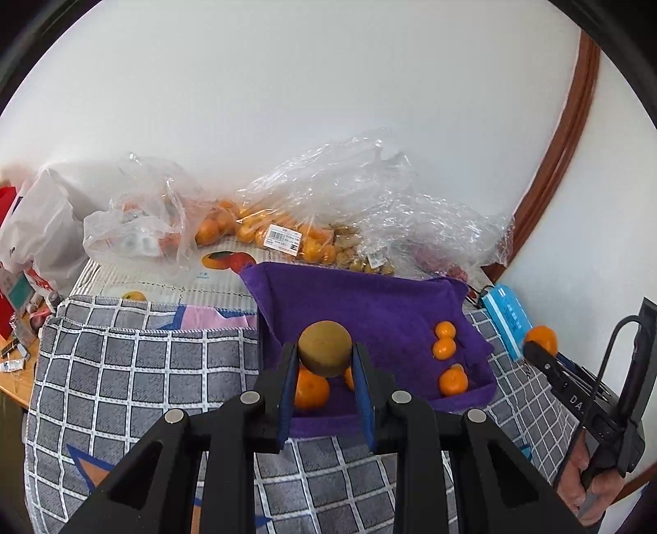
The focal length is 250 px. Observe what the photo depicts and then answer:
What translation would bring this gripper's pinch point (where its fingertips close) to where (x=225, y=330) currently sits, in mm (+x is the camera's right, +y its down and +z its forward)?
(-112, 17, 138)

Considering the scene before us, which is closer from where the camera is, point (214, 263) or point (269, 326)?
point (269, 326)

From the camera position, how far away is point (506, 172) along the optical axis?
18.33 inches

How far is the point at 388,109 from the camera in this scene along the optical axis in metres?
0.35

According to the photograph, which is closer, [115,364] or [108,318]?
[115,364]

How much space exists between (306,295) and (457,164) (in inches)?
16.73

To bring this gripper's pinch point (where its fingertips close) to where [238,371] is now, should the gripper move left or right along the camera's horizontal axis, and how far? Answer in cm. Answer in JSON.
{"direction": "left", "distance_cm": 8.8}

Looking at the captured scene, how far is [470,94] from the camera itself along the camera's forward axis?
0.33m

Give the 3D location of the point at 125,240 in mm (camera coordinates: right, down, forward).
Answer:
(-274, -62, 266)

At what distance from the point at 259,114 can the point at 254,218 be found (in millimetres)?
174

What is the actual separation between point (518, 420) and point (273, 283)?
0.43m

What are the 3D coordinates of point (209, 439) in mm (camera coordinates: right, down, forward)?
(-36, 48, 63)

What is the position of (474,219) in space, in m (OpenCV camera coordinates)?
(0.215, -0.094, 0.308)

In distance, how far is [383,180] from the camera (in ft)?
1.33

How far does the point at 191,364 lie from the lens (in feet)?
0.75

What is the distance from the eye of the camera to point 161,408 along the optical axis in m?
0.18

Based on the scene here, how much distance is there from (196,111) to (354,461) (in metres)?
0.52

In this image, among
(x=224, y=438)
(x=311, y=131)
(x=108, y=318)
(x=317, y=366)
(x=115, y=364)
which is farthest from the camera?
(x=311, y=131)

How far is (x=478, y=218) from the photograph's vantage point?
30.8 cm

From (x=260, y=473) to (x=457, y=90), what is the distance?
63.9 centimetres

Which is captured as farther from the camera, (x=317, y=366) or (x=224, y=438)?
(x=317, y=366)

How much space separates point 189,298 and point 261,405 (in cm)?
26.1

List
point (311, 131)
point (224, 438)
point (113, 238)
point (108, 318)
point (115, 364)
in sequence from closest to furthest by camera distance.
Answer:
point (224, 438) → point (115, 364) → point (108, 318) → point (113, 238) → point (311, 131)

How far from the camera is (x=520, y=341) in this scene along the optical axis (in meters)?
0.36

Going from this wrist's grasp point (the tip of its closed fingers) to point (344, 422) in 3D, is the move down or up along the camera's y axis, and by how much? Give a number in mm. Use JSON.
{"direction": "down", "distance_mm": 91}

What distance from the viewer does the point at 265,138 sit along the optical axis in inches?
14.05

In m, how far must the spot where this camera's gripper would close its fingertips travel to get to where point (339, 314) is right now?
0.21
